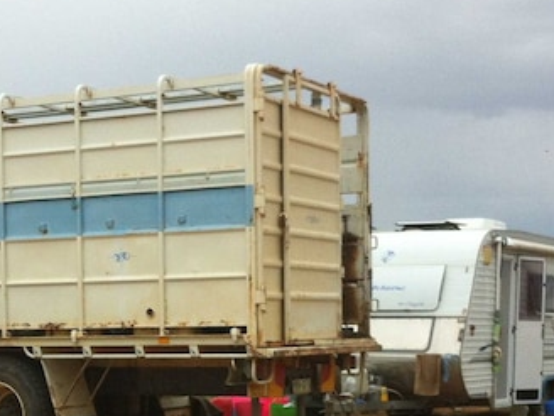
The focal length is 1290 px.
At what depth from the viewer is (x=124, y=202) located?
11.6 m

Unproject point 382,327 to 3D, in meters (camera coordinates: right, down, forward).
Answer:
(1.29, 1.47, 16.09)

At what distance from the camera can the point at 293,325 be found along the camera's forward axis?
11.7 meters

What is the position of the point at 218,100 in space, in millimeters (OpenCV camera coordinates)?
(-517, -944, 11485)

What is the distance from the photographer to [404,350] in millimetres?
15737

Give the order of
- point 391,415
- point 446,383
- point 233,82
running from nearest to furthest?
point 233,82
point 446,383
point 391,415

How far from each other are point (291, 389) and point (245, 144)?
239 cm

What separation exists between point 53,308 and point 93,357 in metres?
0.64

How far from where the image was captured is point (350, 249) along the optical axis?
1319 cm

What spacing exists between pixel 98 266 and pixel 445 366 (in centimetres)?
532

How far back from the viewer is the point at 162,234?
11.4 meters

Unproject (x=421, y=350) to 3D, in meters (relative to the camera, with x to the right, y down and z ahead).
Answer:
(1.71, 1.70, 15.61)

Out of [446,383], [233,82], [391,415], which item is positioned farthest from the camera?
[391,415]

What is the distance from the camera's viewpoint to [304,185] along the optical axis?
12.1 m

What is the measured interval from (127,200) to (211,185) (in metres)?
0.86

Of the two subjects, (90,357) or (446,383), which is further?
(446,383)

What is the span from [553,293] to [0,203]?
339 inches

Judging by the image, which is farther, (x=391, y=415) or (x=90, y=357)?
(x=391, y=415)

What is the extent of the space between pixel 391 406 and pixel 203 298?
542 centimetres

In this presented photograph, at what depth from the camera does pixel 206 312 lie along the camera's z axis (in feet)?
36.8

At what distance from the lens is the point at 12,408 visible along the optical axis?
12240 mm

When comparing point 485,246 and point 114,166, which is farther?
point 485,246

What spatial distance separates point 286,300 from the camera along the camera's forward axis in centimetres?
1150
